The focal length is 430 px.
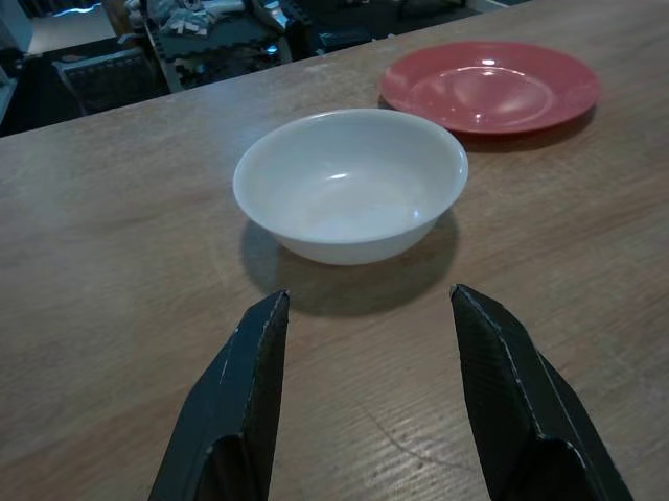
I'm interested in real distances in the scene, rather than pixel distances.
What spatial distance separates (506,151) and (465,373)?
1.010 ft

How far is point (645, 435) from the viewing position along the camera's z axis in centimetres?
19.5

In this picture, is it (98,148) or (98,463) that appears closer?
(98,463)

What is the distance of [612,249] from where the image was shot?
275 mm

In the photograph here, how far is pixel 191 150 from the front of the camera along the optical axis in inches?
16.16

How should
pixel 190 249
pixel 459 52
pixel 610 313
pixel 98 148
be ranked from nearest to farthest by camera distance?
pixel 610 313
pixel 190 249
pixel 98 148
pixel 459 52

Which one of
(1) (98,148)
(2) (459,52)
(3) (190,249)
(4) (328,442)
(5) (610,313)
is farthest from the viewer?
(2) (459,52)

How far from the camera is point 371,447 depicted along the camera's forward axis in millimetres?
200

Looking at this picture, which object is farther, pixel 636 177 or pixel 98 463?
pixel 636 177

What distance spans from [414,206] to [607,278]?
0.13 m

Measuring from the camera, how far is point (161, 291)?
28.3 cm

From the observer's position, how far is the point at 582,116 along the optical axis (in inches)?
15.42

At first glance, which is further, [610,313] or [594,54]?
[594,54]

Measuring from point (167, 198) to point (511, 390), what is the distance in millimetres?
338

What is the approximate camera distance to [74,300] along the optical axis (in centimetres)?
28.4

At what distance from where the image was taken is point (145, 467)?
0.663 ft

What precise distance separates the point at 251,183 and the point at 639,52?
1.528ft

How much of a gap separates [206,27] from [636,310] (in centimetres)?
145.1

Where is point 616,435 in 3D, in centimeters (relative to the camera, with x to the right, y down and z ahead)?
(12.6, 8.5, 19.6)

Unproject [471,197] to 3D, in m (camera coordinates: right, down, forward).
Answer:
(0.100, -0.040, 0.324)

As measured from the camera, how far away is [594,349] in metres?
0.23

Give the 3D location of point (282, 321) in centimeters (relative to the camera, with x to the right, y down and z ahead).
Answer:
(-1.3, 1.7, 10.0)

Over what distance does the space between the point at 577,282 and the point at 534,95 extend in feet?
0.79
